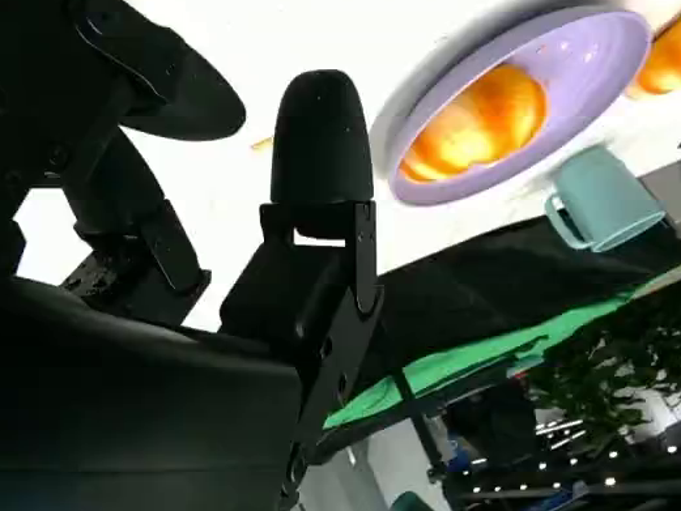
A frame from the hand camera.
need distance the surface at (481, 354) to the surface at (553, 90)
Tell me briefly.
79.8 centimetres
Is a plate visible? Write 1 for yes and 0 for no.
1
